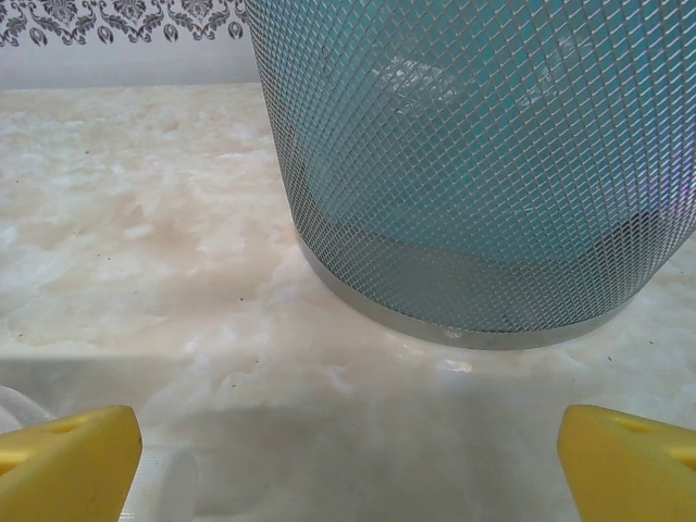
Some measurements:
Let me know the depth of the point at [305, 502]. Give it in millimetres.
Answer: I'd say 157 millimetres.
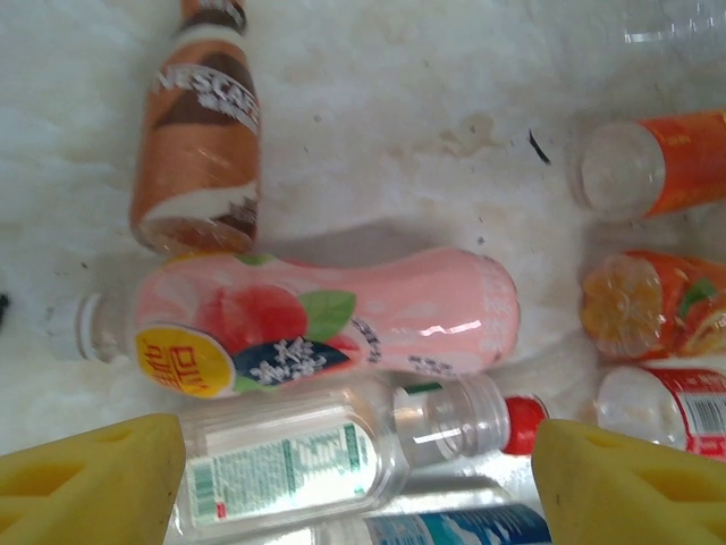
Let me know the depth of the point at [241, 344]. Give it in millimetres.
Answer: I'd say 180 millimetres.
